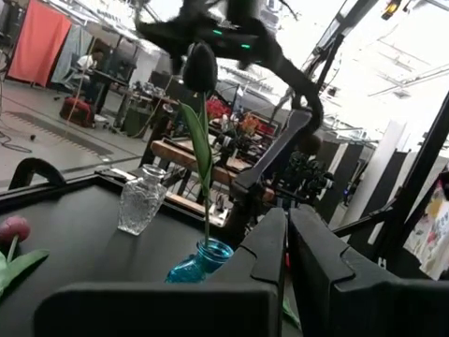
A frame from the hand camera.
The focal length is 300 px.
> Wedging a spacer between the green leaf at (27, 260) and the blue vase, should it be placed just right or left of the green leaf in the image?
right
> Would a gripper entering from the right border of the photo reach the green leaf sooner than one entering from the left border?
no
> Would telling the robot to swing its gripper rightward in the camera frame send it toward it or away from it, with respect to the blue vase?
away from it
